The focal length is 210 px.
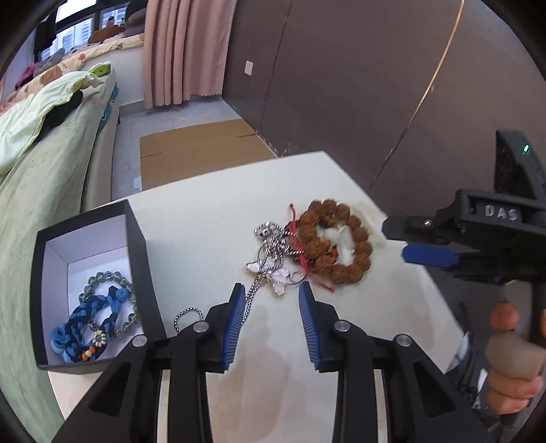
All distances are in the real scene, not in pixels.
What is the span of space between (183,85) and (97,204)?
122.3cm

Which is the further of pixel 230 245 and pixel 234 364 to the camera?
pixel 230 245

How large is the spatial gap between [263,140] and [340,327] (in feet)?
3.977

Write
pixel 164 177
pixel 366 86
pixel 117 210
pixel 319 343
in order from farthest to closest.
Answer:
pixel 164 177 > pixel 366 86 > pixel 117 210 > pixel 319 343

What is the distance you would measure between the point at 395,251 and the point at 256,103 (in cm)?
116.9

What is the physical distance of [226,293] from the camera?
0.172m

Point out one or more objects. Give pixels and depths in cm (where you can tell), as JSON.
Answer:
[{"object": "black box", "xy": [137, 239], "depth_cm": 14.4}, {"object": "silver chain necklace", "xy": [273, 259]}, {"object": "grey bead bracelet", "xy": [102, 278]}, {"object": "blue braided bracelet", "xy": [85, 324]}, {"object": "dark wall", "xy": [341, 85], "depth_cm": 57.8}, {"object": "white table", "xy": [205, 218], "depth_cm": 21.2}]

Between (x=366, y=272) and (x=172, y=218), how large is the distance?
217mm

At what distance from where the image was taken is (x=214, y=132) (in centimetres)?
111.0

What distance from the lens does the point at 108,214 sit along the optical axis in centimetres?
13.1

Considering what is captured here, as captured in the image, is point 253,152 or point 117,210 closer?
point 117,210

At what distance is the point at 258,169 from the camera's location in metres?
0.273

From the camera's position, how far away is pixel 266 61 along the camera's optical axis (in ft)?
2.759

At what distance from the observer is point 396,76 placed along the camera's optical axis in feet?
1.314

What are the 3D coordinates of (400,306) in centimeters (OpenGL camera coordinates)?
(14.3, -8.3, -19.4)

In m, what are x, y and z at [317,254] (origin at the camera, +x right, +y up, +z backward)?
(0.042, -0.020, -0.192)

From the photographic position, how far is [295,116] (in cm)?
84.5

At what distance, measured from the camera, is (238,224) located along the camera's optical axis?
216 mm
